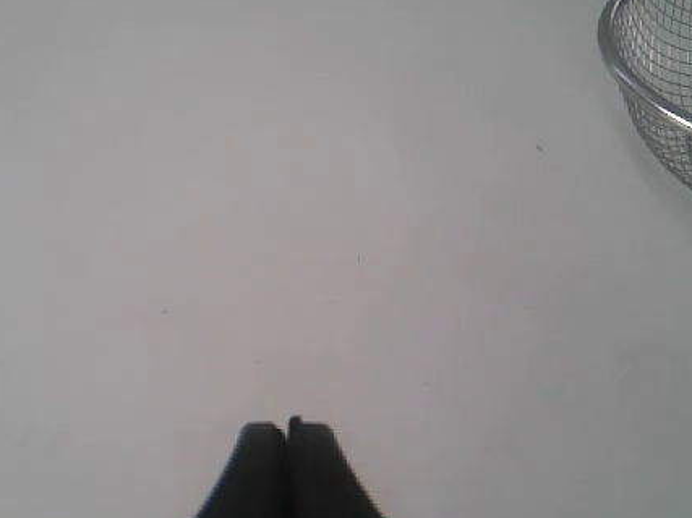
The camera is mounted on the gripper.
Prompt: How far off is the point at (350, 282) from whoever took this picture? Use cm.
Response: 33.3 cm.

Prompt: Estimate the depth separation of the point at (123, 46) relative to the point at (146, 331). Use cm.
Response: The point at (123, 46) is farther by 18.9 cm.

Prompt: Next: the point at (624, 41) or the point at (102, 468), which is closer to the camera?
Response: The point at (102, 468), it seems.

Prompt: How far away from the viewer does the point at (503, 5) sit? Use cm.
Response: I'd say 53.3 cm.

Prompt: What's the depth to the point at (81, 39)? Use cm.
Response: The depth is 51.0 cm.

